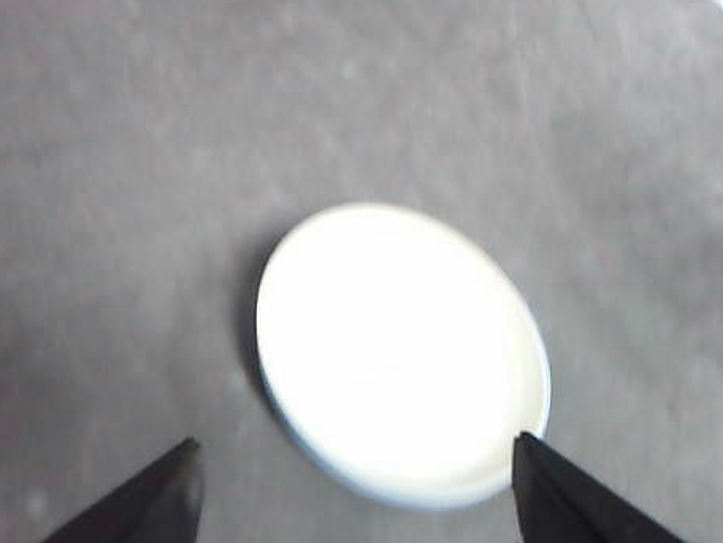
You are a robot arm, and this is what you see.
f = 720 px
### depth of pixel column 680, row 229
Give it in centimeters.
About 64.9cm

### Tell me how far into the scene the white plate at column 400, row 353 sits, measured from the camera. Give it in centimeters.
About 48.0cm

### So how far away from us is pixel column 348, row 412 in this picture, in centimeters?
About 44.4cm

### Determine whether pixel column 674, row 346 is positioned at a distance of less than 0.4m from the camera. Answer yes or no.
No

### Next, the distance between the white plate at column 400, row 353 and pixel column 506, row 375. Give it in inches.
About 3.0in

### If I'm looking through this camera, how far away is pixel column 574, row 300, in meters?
About 0.562m

